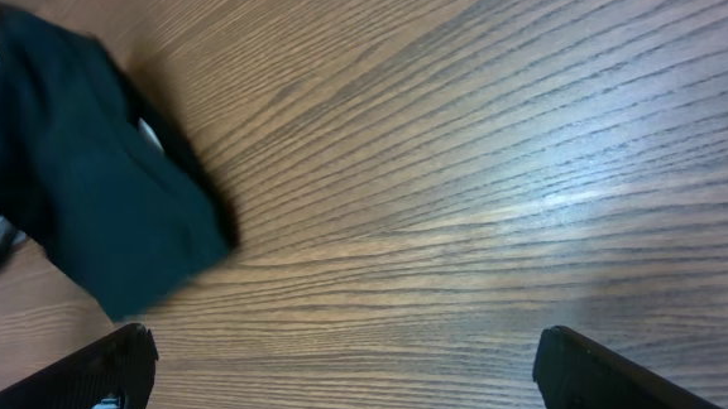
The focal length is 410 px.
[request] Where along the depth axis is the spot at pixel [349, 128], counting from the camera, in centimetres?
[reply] 27.2 centimetres
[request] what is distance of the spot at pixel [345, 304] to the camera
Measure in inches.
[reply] 10.8 inches
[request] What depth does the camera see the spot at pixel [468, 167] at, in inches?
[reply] 9.2 inches
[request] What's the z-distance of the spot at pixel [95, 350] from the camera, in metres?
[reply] 0.074 metres
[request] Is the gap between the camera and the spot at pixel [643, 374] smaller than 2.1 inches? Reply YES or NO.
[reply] NO
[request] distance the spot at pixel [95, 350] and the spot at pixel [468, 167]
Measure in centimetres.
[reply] 19.9 centimetres
